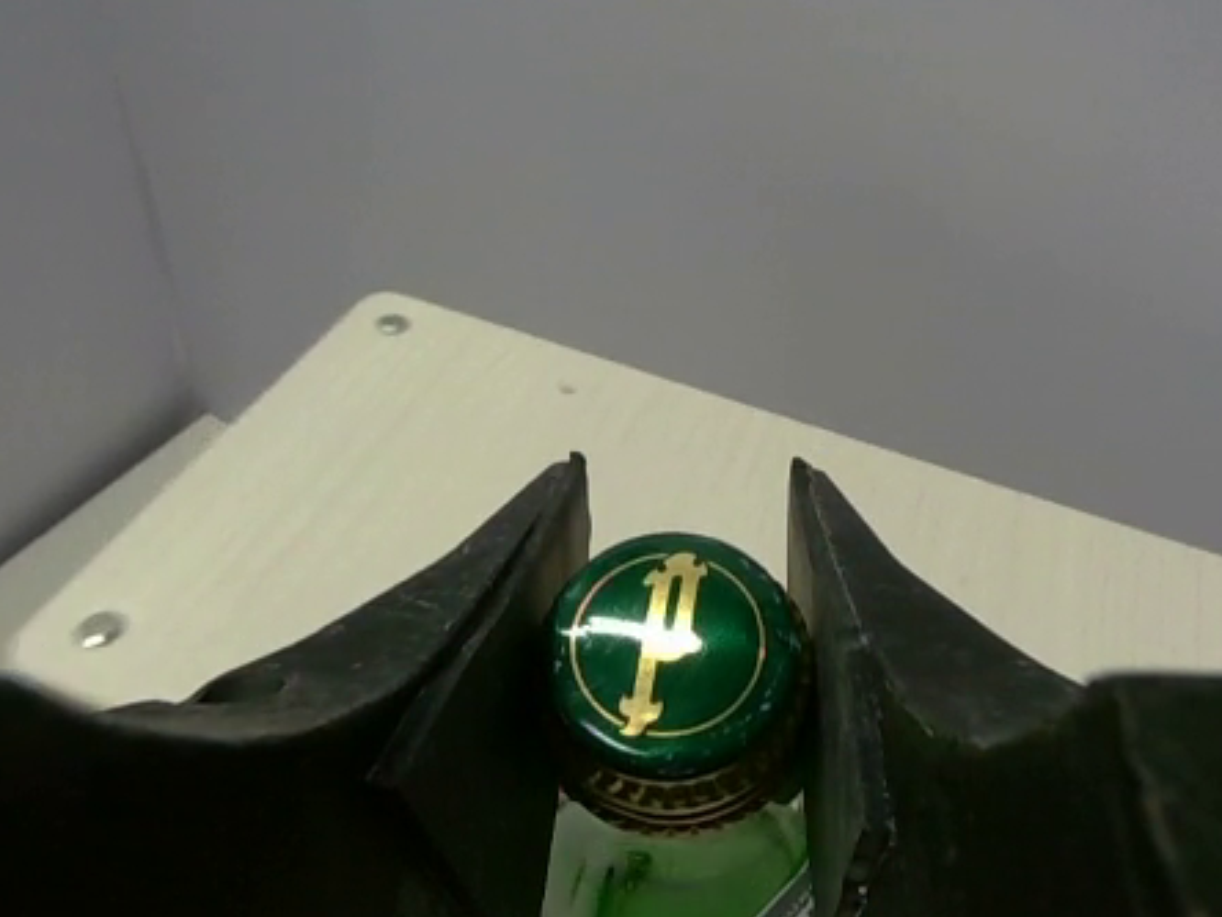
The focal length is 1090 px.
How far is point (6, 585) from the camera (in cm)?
70.5
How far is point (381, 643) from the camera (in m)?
0.085
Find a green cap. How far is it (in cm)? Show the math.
Location: (681, 651)
Edge pixels: (679, 535), (679, 827)
Span in pixels = 827 − 535 = 292 px
Physical span ≈ 2.8 cm
Depth = focal length × physical span / span in pixels = 1090 × 2.8 / 292 = 10.5 cm
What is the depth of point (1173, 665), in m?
0.348
